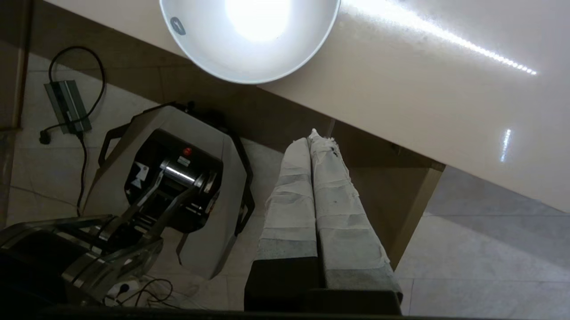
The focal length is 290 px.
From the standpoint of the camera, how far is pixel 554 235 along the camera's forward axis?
128.5 centimetres

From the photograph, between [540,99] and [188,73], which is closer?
[540,99]

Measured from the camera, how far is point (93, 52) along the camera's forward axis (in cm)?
121.3

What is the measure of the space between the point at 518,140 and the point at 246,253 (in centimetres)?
131.7

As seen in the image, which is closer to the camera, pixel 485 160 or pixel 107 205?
pixel 485 160

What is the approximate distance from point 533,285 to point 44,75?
2429mm

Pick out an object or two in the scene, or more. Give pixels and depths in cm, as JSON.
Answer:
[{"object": "dish", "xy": [250, 40], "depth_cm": 23.6}]

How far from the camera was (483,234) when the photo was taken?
4.328ft

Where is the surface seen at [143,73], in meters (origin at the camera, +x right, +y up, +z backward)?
(-0.608, 0.378, -1.223)

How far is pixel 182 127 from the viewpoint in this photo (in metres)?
0.999

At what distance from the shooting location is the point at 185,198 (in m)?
1.036

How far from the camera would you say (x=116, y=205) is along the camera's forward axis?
3.516ft

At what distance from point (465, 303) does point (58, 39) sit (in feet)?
7.284

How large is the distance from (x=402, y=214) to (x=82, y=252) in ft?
1.835

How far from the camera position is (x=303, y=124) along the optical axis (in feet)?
3.987

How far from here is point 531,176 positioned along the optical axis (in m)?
0.262

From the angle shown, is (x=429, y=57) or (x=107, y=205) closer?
(x=429, y=57)

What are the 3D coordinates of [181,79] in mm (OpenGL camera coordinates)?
(-441, 349, -1215)
